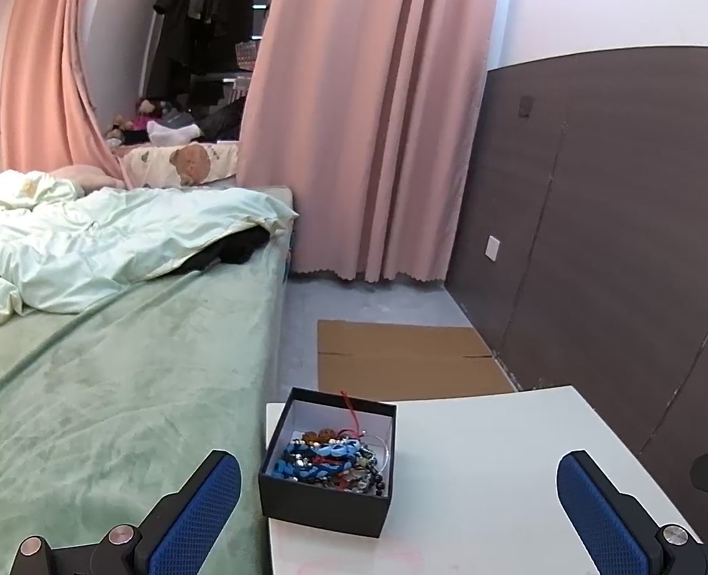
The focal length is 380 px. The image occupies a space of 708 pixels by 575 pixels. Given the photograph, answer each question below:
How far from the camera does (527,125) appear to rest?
1.229 m

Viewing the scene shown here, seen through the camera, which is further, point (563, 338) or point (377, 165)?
point (377, 165)

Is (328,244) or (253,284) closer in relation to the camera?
(253,284)

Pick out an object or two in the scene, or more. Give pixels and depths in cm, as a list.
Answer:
- small black box (326, 506): 25.2 cm
- white table (486, 561): 24.0 cm
- dark panelled wall (640, 235): 70.7 cm
- green cover (86, 407): 34.7 cm

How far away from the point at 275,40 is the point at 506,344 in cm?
157.5

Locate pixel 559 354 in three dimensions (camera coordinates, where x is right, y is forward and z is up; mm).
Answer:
(605, 991, -185)

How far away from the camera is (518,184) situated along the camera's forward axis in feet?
4.250

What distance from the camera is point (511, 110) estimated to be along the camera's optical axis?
1.344m

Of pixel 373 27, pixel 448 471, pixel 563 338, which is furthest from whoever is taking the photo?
pixel 373 27

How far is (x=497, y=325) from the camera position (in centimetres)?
137.7

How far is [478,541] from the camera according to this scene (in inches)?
10.25

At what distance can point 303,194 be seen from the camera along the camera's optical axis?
5.415 ft

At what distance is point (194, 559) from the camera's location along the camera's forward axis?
0.226 feet

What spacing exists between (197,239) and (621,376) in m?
1.021

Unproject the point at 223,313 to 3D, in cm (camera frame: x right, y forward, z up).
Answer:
(-21.5, 59.6, -3.8)

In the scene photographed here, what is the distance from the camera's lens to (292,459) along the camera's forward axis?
304 mm

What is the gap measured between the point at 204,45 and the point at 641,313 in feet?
8.489

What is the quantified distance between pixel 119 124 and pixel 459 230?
2079 millimetres
